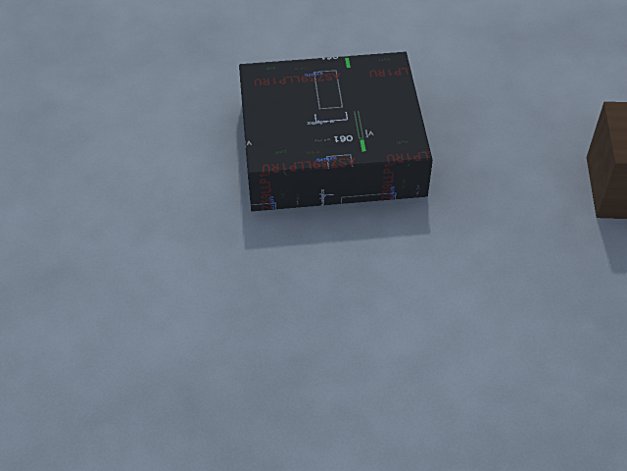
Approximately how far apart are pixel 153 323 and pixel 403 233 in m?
0.12

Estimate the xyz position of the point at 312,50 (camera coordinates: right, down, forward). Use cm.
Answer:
(-0.1, -10.2, 52.8)

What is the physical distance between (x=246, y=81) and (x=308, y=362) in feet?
0.49

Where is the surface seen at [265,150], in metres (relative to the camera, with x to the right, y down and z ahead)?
(-0.022, -0.039, 0.444)

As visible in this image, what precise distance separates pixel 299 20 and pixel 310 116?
0.355 ft

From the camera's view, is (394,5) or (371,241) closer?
(371,241)

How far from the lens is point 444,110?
1.636 feet

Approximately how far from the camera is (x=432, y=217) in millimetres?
455

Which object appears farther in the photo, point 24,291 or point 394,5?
point 394,5

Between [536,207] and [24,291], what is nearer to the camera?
[24,291]

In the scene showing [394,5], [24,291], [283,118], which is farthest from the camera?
[394,5]

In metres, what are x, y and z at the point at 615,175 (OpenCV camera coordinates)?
(0.135, -0.027, 0.430)

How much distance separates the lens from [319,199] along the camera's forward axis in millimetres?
455

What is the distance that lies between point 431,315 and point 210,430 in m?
0.11

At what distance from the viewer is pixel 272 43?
0.53 metres

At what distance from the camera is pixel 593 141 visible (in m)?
0.47

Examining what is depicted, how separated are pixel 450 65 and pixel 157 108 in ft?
0.52

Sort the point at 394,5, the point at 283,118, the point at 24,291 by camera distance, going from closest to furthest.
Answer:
the point at 24,291 < the point at 283,118 < the point at 394,5

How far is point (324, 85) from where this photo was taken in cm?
47.1

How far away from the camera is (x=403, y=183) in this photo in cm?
45.1

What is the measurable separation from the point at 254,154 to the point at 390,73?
0.279 ft

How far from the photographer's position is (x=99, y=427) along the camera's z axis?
388 mm

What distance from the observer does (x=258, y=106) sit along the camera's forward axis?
1.517 ft
